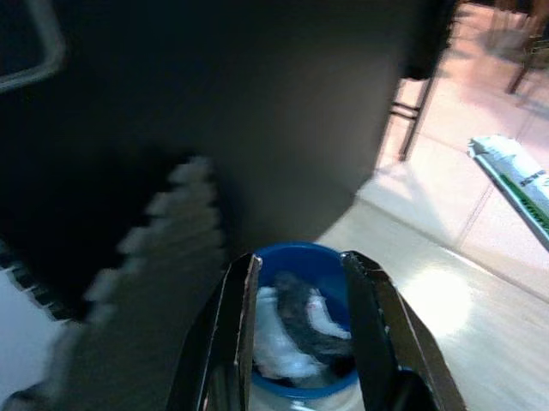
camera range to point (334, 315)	750 mm
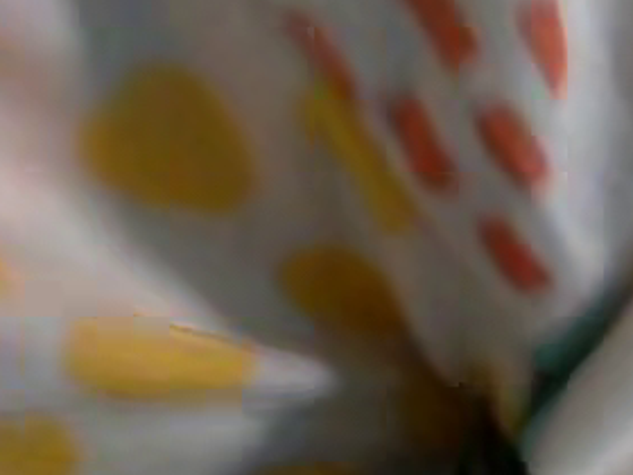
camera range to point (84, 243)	89 mm
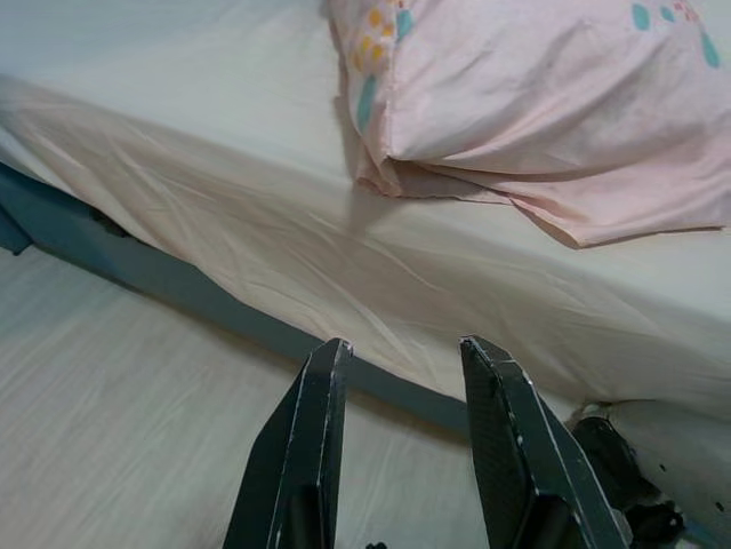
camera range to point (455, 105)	341 mm
